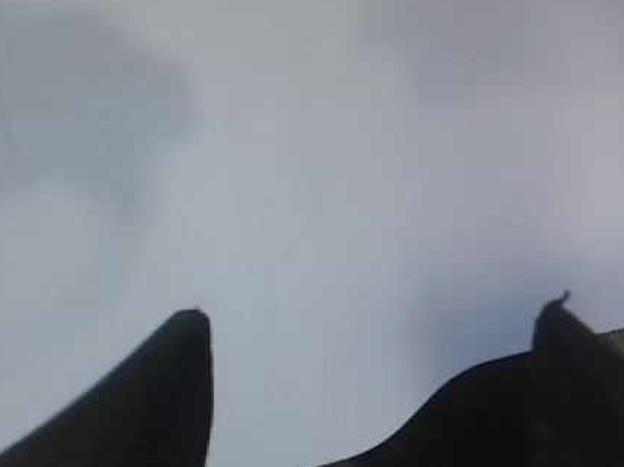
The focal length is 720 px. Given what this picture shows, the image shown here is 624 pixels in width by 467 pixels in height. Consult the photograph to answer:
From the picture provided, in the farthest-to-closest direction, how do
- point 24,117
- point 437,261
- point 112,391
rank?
1. point 437,261
2. point 24,117
3. point 112,391

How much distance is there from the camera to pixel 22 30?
0.847ft

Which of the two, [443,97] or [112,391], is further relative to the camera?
[443,97]

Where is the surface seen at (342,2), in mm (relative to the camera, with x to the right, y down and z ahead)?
(12, -90, 274)

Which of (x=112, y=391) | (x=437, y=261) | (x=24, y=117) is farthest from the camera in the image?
(x=437, y=261)

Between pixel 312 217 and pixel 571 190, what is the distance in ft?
0.366

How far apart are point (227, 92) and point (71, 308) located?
9.7 centimetres

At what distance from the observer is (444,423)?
30.5 cm

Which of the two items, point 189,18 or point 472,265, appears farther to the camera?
point 472,265

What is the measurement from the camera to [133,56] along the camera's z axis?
0.870 feet

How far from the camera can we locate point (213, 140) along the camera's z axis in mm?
274

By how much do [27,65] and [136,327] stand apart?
10.2 cm

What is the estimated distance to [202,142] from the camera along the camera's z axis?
10.76 inches

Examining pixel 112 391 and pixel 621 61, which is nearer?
pixel 112 391

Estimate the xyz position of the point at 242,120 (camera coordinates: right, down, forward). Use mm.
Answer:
(-26, -43, 274)

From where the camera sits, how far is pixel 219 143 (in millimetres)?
274

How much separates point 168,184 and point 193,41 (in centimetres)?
5.4

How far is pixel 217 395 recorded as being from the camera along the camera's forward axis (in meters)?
0.288

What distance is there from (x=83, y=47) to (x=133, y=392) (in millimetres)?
198

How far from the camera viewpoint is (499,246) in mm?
299

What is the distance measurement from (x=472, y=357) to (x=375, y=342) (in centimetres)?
4.2

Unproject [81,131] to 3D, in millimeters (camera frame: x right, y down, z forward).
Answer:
(-83, -37, 266)

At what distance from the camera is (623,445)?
0.084 m
